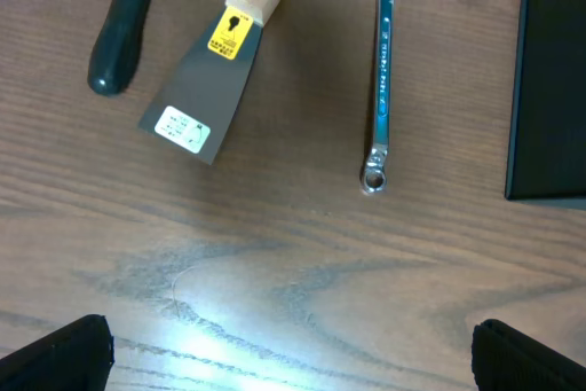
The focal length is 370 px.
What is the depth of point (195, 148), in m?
0.23
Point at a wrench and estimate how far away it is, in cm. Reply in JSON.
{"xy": [373, 173], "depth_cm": 24.0}
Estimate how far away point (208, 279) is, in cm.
23.3
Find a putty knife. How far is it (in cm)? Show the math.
Pixel: (190, 112)
Edges: (187, 53), (245, 82)
Apparent span = √((245 - 187)² + (82 - 53)²) = 65 px
Physical span ≈ 4.0 cm
Depth = focal length × physical span / apparent span = 370 × 4.0 / 65 = 22.8 cm
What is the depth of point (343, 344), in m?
0.24
